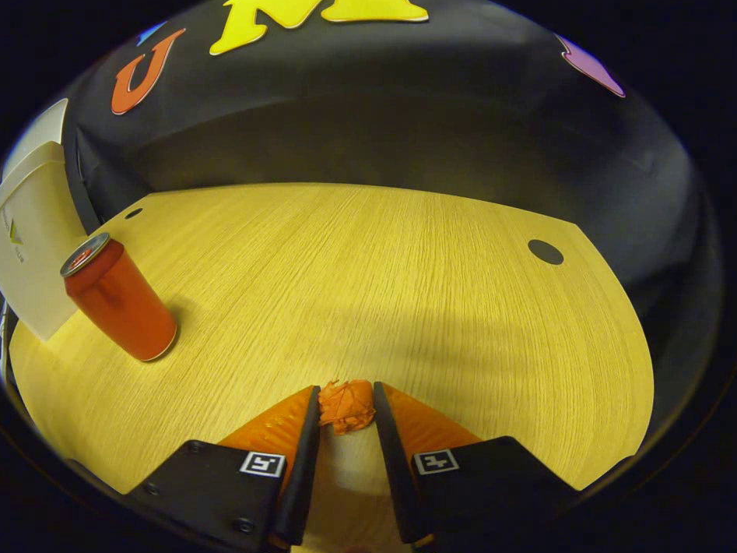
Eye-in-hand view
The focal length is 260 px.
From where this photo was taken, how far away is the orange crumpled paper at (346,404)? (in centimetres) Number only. 12.2
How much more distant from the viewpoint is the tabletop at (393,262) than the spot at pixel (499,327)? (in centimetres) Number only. 6.0
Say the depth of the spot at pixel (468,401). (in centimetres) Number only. 13.8
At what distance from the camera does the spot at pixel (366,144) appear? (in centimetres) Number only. 32.9
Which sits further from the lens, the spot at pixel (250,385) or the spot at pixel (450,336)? spot at pixel (450,336)
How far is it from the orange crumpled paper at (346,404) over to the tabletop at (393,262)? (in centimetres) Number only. 16.0
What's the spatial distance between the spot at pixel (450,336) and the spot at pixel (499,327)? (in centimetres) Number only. 4.7
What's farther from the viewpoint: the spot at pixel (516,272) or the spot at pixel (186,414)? spot at pixel (516,272)
